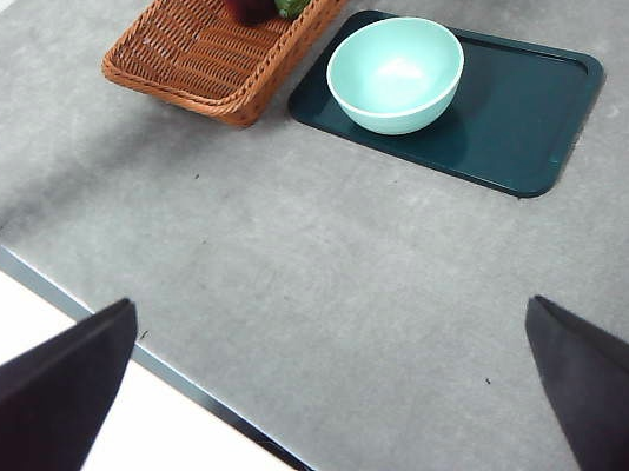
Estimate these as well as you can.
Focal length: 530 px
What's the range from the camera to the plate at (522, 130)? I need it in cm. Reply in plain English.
Maybe 46.4 cm.
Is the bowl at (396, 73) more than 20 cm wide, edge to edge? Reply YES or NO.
NO
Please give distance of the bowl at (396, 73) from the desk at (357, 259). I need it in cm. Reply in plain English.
Roughly 19.1 cm.
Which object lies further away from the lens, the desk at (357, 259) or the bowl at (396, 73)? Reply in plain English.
Probably the bowl.
